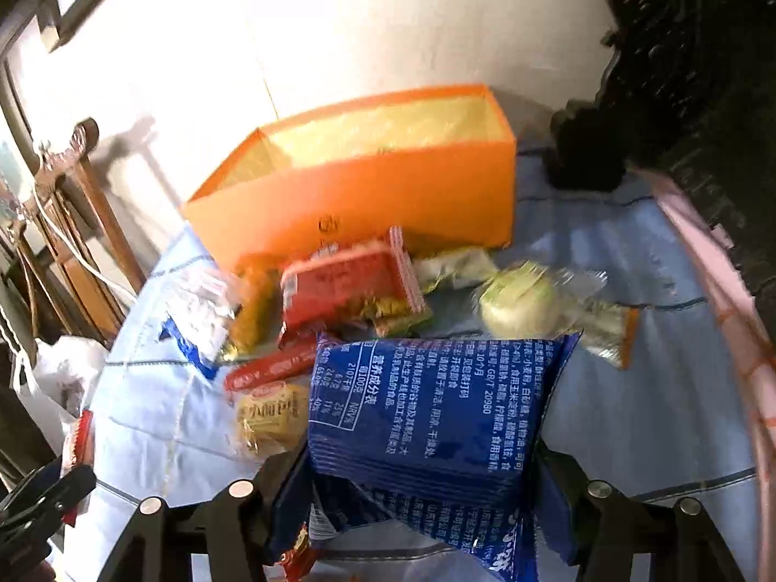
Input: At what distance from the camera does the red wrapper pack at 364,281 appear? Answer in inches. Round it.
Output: Approximately 10 in
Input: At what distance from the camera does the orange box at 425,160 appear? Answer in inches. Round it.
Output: Approximately 10 in
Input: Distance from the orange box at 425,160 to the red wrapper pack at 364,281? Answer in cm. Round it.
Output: Approximately 11 cm
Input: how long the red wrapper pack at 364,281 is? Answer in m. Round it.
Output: Approximately 0.11 m
